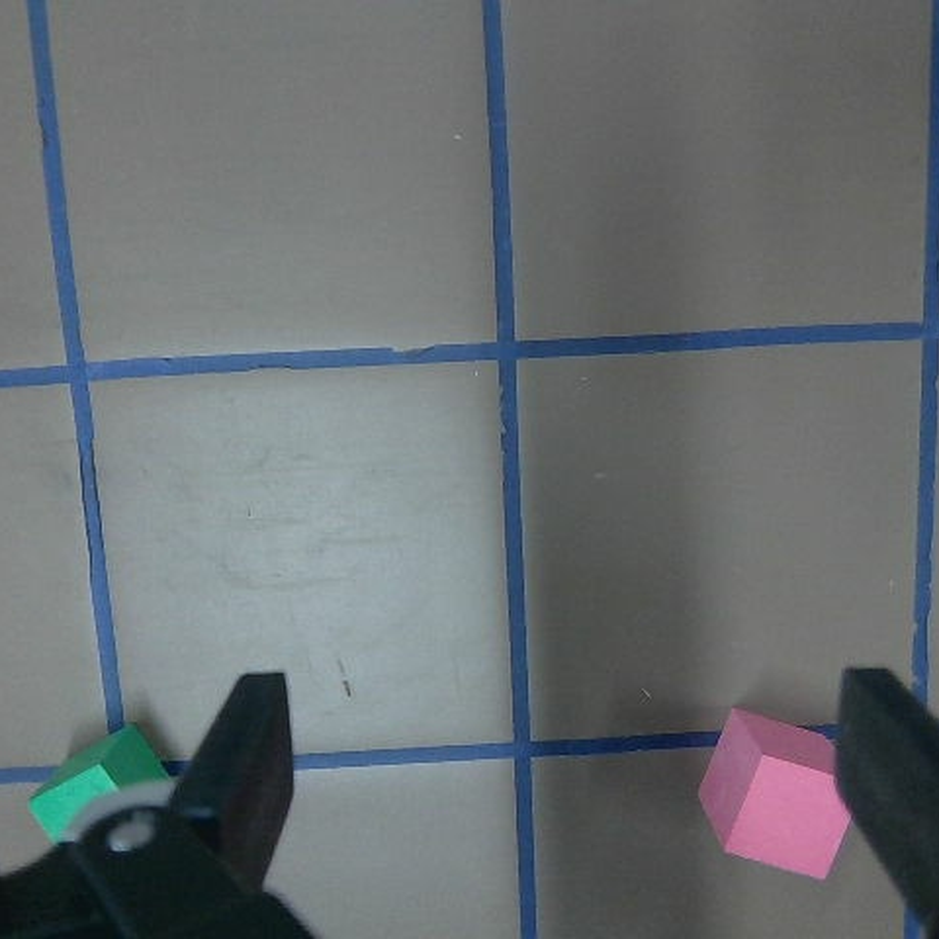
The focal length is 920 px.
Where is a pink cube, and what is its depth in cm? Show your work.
Location: (769, 801)
Edge pixels: (756, 859), (799, 729)
Apparent span = √((799 - 756)² + (859 - 729)²) = 137 px
Physical span ≈ 7.8 cm
Depth = focal length × physical span / apparent span = 920 × 7.8 / 137 = 52.4 cm
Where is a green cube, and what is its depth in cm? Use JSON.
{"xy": [122, 761], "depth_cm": 50.9}
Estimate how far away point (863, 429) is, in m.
0.521
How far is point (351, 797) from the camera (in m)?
0.549
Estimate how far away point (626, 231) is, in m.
0.501
